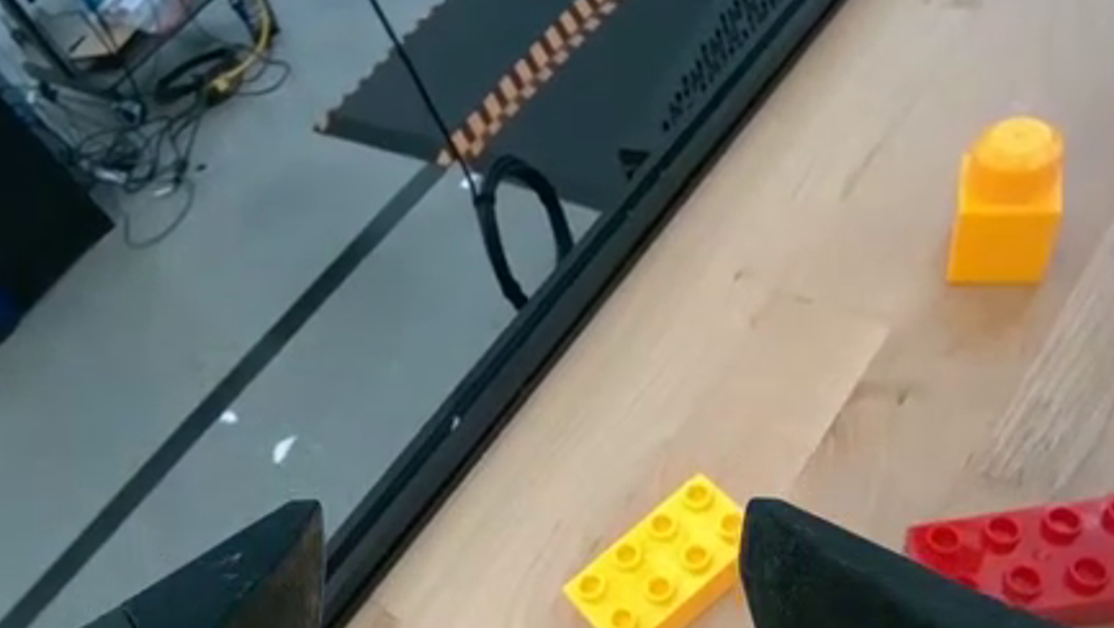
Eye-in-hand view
Viewing this image upside down (turned, not mirrored), which side of the yellow block seen at [659, 570] is the red block seen at [1058, 562] on, left or right? Left.
If the small orange block seen at [1007, 202] were stacked directly on top of the yellow block seen at [659, 570], which way would the small orange block seen at [1007, 202] have to shift sideways in the image: right or left? Left.
In a coordinate system for this image where y increases upward, would the yellow block seen at [659, 570] get a higher y value than the small orange block seen at [1007, 202]? No.
If the image were displayed upside down on a monitor, which of the red block seen at [1058, 562] or the small orange block seen at [1007, 202] would a viewer see further down the screen? The small orange block.
